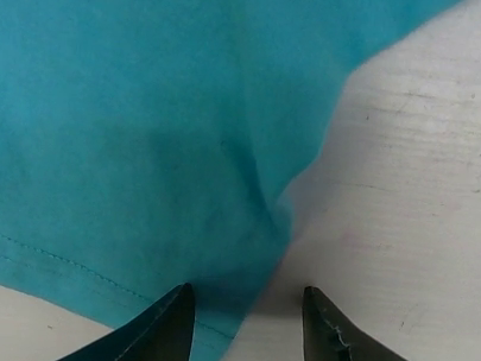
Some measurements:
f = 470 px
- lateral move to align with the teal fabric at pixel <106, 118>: 3.5 cm left
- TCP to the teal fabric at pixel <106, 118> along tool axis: 1.9 cm
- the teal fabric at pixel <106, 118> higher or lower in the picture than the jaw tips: higher
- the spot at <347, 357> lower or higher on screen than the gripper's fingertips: lower
